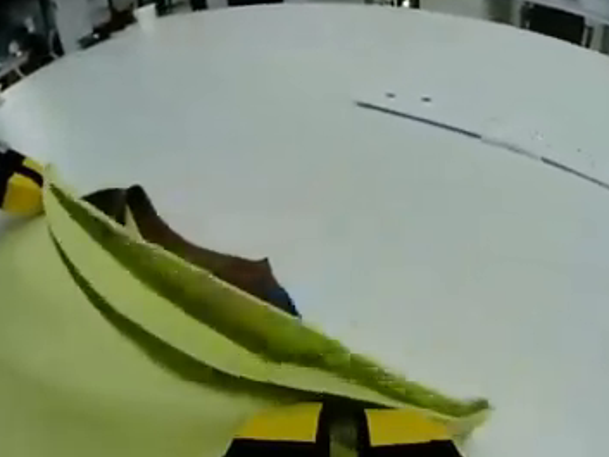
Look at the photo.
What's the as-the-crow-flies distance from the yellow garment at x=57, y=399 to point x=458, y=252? ~21.6 centimetres
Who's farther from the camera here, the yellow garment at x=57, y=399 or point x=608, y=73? point x=608, y=73
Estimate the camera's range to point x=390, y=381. ~11.6 centimetres
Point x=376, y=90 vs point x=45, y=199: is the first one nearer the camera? no
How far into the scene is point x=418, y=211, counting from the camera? ~20.7 centimetres
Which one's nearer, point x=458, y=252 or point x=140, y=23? point x=458, y=252
